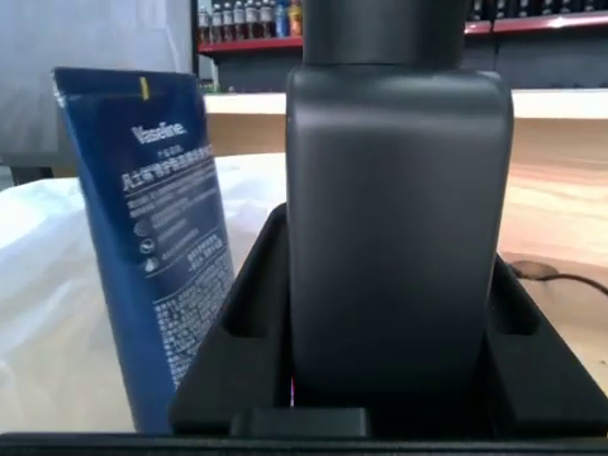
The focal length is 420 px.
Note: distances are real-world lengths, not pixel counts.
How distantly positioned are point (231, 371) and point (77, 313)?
0.175m

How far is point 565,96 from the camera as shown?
31.6 centimetres

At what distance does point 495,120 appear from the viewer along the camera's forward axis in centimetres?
6.0

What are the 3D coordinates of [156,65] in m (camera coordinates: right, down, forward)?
(-0.159, -0.177, 0.463)

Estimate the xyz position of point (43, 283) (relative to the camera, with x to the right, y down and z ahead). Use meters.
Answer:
(-0.109, 0.023, 0.184)

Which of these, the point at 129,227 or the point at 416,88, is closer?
the point at 416,88

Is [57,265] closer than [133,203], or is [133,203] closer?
[133,203]

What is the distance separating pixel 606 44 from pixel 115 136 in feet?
5.646

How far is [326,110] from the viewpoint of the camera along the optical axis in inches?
2.43

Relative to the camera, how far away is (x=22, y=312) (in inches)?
7.25

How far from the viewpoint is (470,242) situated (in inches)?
2.61

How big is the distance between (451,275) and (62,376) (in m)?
0.221

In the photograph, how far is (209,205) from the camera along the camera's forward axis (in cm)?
18.0

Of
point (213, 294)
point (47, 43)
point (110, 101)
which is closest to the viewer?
point (110, 101)

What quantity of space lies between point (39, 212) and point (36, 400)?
3.77 inches

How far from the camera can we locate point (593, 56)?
53.30 inches

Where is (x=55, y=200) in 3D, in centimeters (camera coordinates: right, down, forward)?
(-10.3, -1.1, 18.0)

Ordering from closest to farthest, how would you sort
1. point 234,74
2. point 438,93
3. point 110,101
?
point 438,93
point 110,101
point 234,74

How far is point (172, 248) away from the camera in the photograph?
15.6 centimetres

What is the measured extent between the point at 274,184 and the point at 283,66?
6.481ft

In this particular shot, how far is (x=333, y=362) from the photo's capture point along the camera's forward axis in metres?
0.077

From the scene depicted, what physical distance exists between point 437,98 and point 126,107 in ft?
0.360

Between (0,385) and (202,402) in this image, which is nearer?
(202,402)
